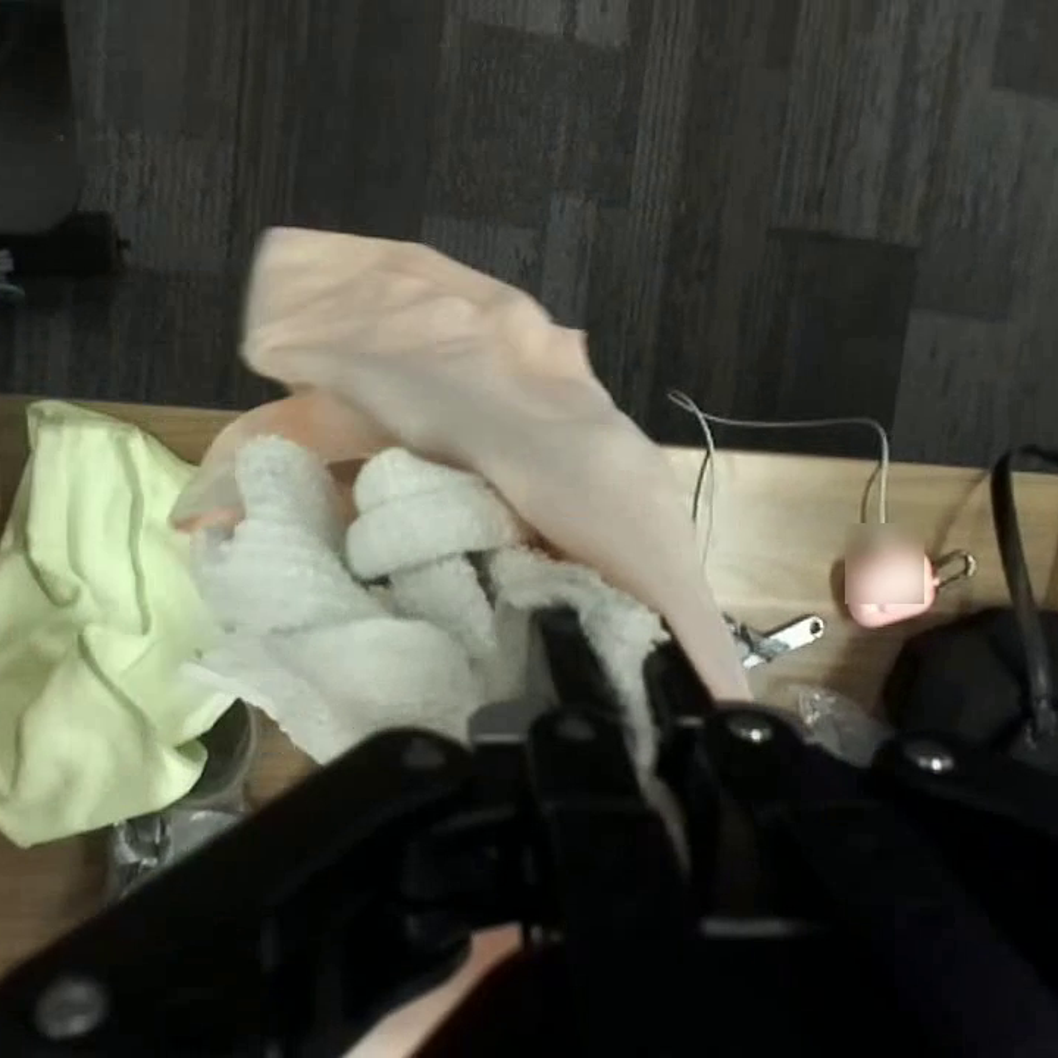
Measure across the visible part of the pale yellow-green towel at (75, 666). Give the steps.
Real size ≈ 26.1 cm
Opposite edges: (32, 405), (102, 825)
Size in pixels = √((102 - 32)² + (825 - 405)²) = 426 px
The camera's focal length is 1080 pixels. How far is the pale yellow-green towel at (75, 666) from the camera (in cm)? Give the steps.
Distance = focal length × real size / size in pixels = 1080 × 26.1 / 426 = 66.2 cm
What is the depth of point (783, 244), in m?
1.58
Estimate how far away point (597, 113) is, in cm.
148.6
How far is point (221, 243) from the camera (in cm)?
139.2
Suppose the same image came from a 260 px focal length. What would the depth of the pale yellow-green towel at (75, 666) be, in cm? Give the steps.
Distance = focal length × real size / size in pixels = 260 × 26.1 / 426 = 15.9 cm
